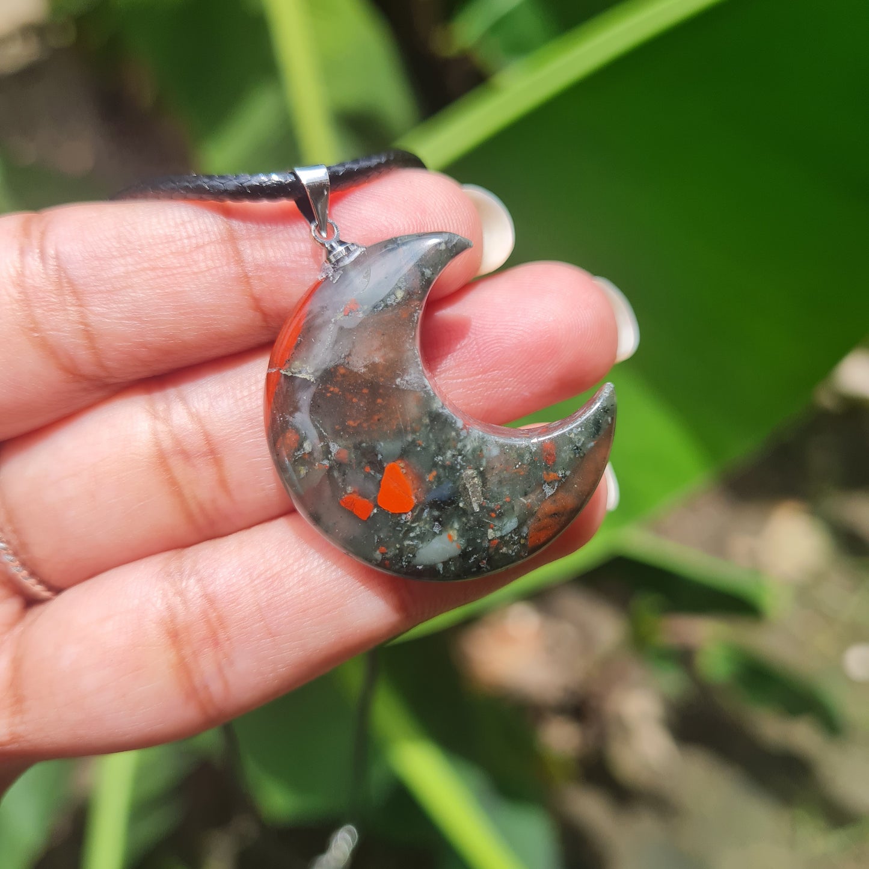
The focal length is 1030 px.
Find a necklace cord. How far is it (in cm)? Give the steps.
Pixel: (269, 181)
Endpoints: (112, 197), (425, 166)
Span in pixels = √((425 - 112)² + (197 - 166)²) = 315 px
Actual span ≈ 2.9 cm
Distance from the camera = focal length · actual span / span in pixels = 1030 · 2.9 / 315 = 9.5 cm
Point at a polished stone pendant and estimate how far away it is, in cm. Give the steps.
Pixel: (408, 431)
Endpoints: (297, 170), (527, 556)
Span in pixels = √((527 - 297)² + (556 - 170)²) = 449 px
Actual span ≈ 4.2 cm
Distance from the camera = focal length · actual span / span in pixels = 1030 · 4.2 / 449 = 9.6 cm
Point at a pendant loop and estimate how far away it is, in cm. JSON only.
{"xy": [322, 217], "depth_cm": 9.6}
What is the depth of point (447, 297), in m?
0.103
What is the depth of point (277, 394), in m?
0.096
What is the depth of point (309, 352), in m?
0.094
